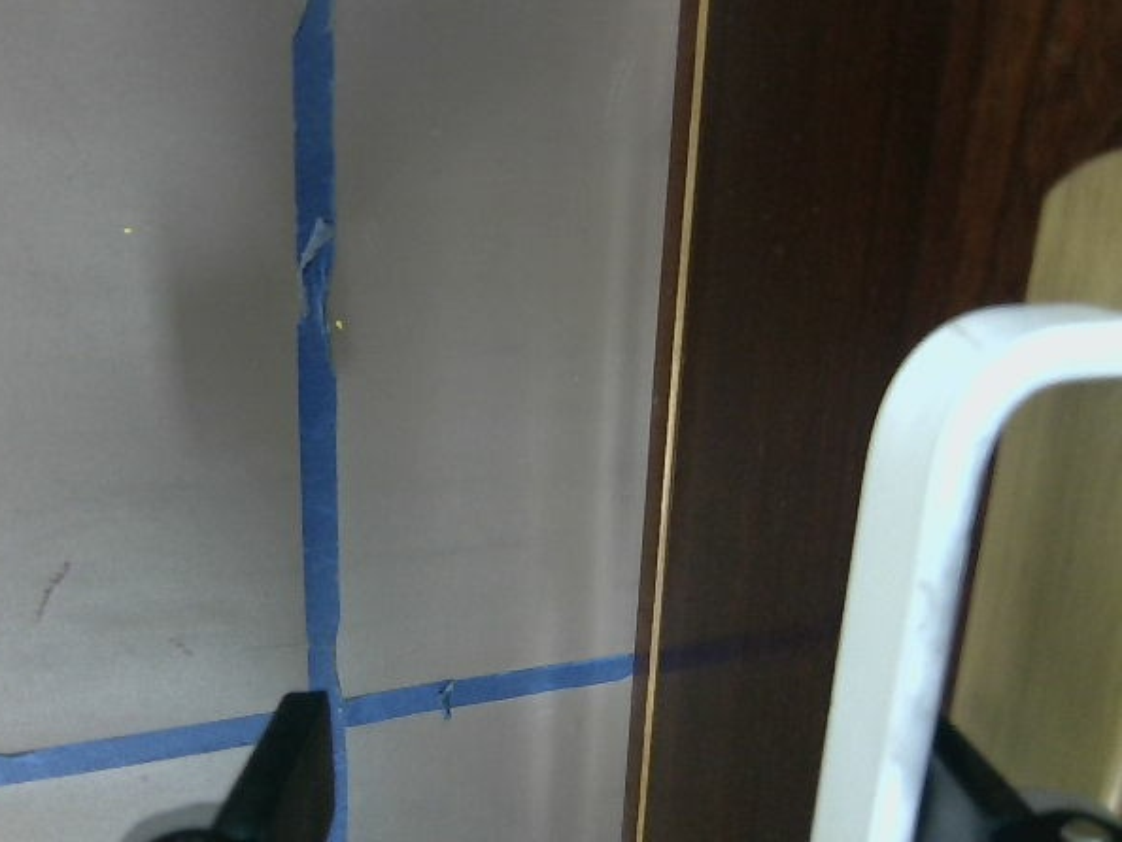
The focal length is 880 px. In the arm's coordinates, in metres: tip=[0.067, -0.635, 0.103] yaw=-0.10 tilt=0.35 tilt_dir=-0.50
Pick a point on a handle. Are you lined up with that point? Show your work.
Handle: at (917, 559)
Where the gripper would land: (451, 502)
Offset right in the picture ≈ 0.038 m
Offset up in the picture ≈ 0.038 m (as if seen from straight overhead; perspective puts the point's pixel below the landing spot)
Picture right, in the arm's axes = (cos(yaw), sin(yaw)) = (cos(-0.10), sin(-0.10)) = (0.995, -0.100)
Picture up, in the arm's axes = (-sin(yaw), cos(yaw)) = (0.100, 0.995)
Move = offset right · picture right + offset up · picture up = 0.038 · (0.995, -0.100) + 0.038 · (0.100, 0.995) = (0.042, 0.034) m
Target = tip + move = (0.067, -0.635) + (0.042, 0.034) = (0.109, -0.601) m
Length of the move = √(0.042² + 0.034²) = 0.054 m
Lined up (within 0.02 m)? 0.054 ≥ 0.02, so no
